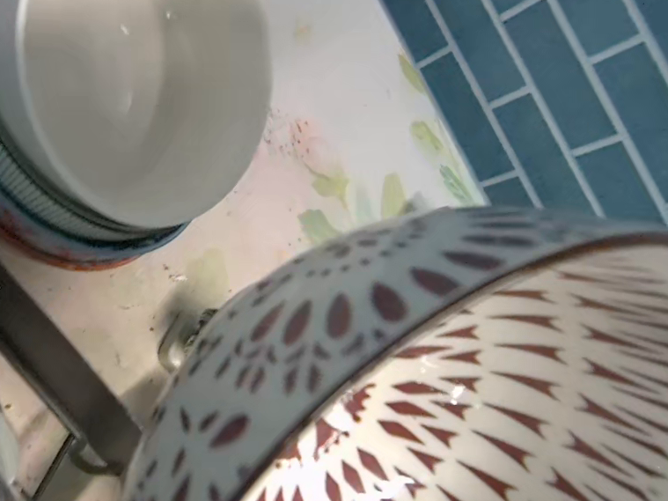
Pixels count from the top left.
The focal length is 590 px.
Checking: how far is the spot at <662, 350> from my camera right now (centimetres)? I'd say 12.7 cm.
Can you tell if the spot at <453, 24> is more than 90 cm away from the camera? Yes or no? no
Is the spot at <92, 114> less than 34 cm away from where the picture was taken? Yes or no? yes
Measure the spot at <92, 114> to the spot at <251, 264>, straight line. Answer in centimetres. Somewhere around 18.1 cm.
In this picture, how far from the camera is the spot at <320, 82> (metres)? Looks like 0.466 m.
